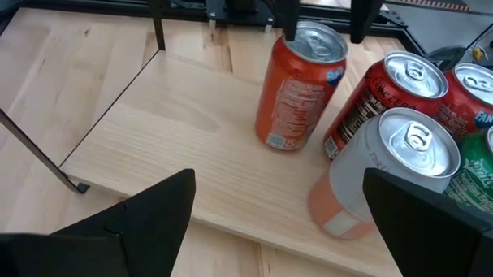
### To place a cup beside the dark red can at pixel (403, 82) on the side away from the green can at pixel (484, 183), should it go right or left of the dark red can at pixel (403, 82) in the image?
Left.

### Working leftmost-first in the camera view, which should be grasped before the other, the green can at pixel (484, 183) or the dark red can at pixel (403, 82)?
The dark red can.

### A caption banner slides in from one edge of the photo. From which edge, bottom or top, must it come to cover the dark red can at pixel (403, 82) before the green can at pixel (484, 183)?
Top.

